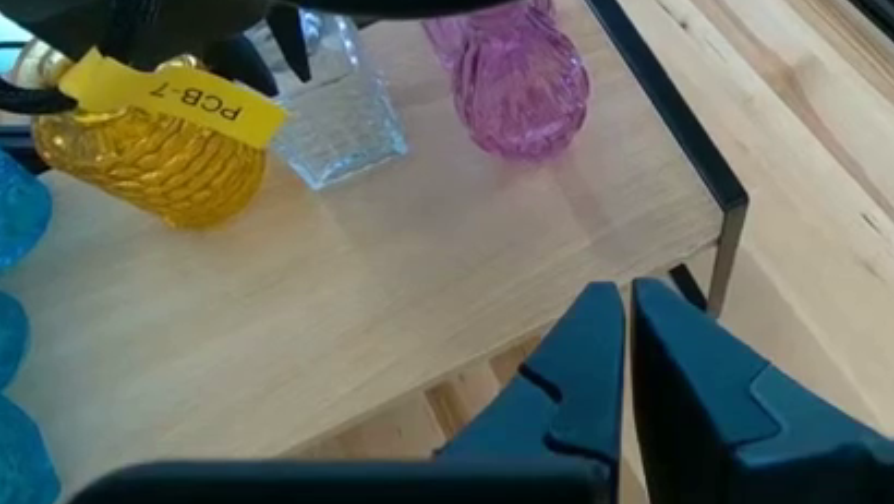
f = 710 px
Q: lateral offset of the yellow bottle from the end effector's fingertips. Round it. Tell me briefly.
Probably 17 centimetres to the left.
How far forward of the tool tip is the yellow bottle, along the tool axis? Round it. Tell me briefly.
Roughly 19 centimetres ahead of the tips.
